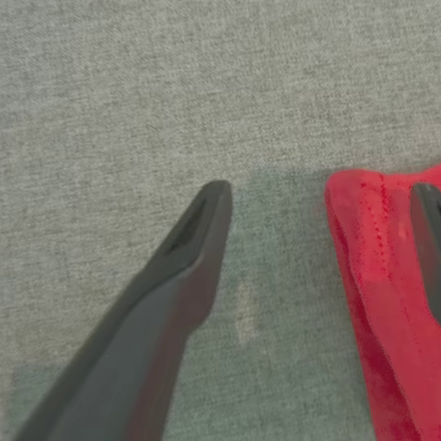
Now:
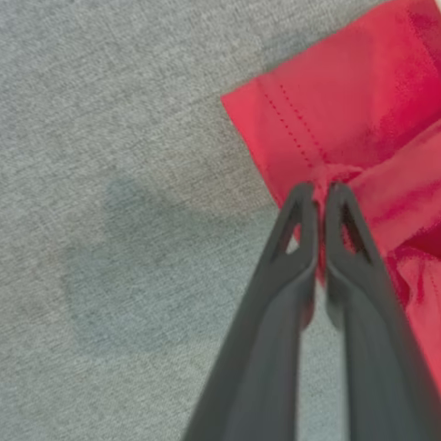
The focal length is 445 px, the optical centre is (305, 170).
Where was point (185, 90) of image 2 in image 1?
[322, 430]
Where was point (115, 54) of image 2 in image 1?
[262, 378]
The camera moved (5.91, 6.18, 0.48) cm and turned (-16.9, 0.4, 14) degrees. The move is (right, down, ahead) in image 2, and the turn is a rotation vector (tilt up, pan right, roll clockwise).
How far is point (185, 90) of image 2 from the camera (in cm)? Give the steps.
In image 1: (322, 430)
Lens distortion: small
Corrected for the turn = (322, 430) rotated by (16.9, -0.4, -14) degrees = (358, 267)
Parallax in y = 267 − 90 = 177 px
Pixels from centre = 267 − 170 = 97 px
Depth = (focal length × move down − pixels from centre × move ahead) / parallax = (445 × 6.18 − 97 × 0.48) / 177 = (2750.1 − 46.56) / 177 = 2703.54 / 177 = 15.3 cm
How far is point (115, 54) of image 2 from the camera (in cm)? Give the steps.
In image 1: (262, 378)
Lens distortion: small
Corrected for the turn = (262, 378) rotated by (16.9, -0.4, -14) degrees = (295, 239)
Parallax in y = 239 − 54 = 185 px
Pixels from centre = 239 − 170 = 69 px
Depth = (focal length × move down − pixels from centre × move ahead) / parallax = (445 × 6.18 − 69 × 0.48) / 185 = (2750.1 − 33.12) / 185 = 2716.98 / 185 = 14.7 cm
